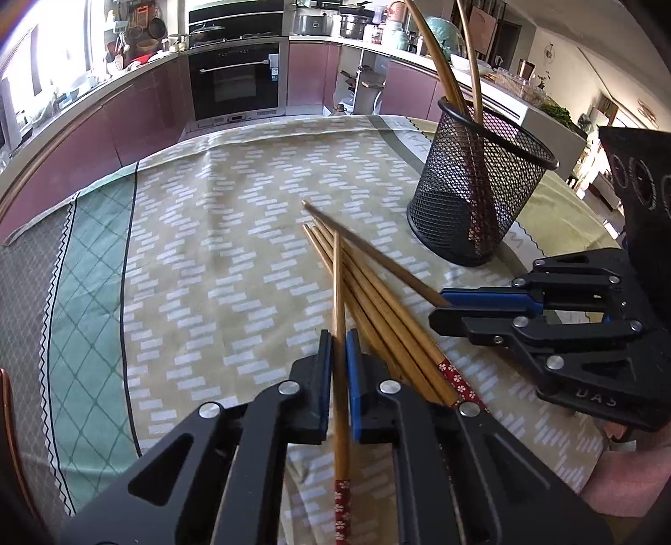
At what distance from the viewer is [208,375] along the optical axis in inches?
4.34

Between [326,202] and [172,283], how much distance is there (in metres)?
0.13

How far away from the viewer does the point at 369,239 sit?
0.579 feet

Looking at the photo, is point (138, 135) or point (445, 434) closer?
point (445, 434)

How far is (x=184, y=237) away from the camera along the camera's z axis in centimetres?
15.8

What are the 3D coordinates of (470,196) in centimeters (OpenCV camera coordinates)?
(8.1, -4.6, 13.9)

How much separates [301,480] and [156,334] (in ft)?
0.35

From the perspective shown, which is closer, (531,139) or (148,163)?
(531,139)

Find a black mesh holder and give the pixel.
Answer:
(478, 185)

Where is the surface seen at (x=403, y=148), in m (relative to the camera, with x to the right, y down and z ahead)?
(0.075, -0.141, 0.266)

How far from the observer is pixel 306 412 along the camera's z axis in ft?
0.24

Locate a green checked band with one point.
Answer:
[92, 319]

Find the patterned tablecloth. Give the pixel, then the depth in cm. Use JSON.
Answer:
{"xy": [201, 260], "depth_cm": 14.9}

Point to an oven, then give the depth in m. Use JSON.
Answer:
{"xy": [235, 80], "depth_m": 1.564}

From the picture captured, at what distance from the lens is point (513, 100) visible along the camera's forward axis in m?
0.48

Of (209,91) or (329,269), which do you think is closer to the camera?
(329,269)

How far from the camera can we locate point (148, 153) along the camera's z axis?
3.160 feet

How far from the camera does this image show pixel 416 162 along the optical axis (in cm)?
25.3

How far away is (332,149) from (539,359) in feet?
0.82

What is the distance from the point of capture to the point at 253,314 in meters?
0.13

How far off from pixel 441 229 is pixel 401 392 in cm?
12.3
